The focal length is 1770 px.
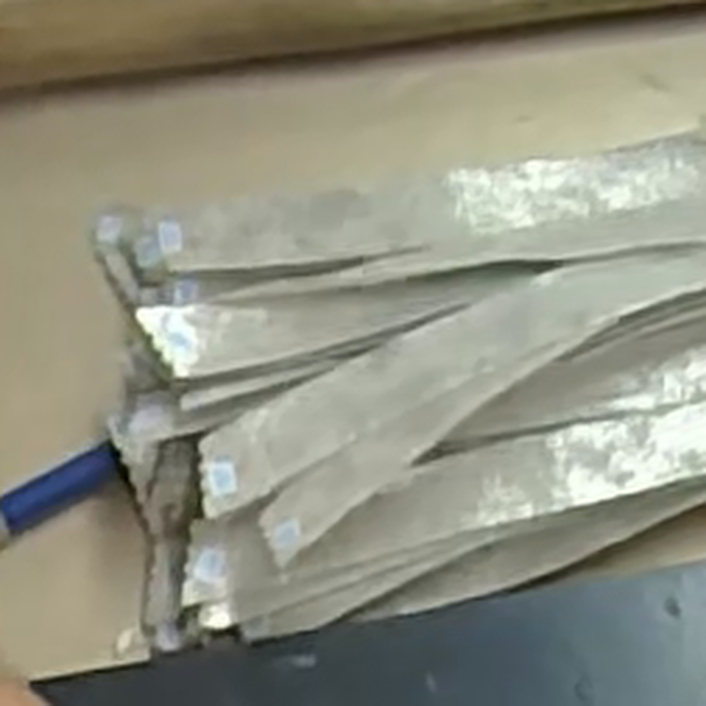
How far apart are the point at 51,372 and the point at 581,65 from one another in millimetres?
164

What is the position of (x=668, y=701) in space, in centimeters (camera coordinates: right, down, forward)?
(6.3, 7.0, 35.1)

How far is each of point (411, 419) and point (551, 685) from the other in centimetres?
6.1

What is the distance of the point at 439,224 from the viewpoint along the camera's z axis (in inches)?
15.74

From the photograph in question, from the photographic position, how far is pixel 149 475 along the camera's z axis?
1.306 feet

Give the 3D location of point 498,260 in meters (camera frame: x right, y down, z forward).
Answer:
(0.031, -0.020, 0.386)

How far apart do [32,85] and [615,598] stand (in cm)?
21.3

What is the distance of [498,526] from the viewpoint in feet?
1.25

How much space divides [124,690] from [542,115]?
0.645ft

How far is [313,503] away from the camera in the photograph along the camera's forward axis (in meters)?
0.36

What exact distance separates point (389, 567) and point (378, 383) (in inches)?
1.60

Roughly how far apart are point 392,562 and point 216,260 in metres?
0.08

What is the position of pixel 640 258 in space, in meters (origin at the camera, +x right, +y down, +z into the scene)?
(0.062, -0.020, 0.381)

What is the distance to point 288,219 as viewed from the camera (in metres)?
0.41

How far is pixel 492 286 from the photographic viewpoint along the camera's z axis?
1.256ft

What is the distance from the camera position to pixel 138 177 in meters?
0.47

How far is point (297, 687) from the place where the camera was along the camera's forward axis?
356 millimetres

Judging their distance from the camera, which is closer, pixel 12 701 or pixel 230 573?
pixel 12 701

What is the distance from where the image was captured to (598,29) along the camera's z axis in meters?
0.48
